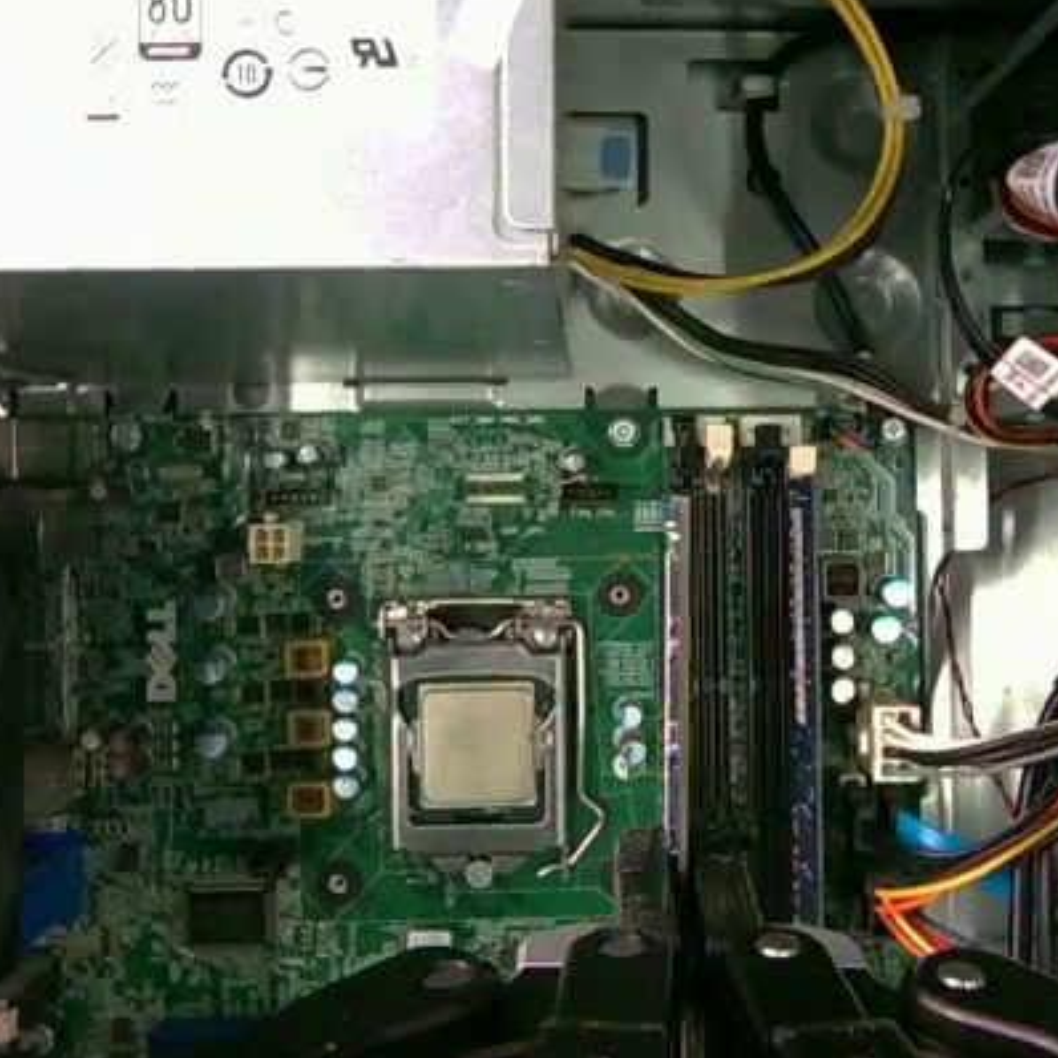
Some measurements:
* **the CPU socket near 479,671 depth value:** 27.5 cm
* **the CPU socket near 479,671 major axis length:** 6.7 cm
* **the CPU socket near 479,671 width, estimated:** 4.5 cm
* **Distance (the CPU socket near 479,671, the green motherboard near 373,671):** 2.9 cm
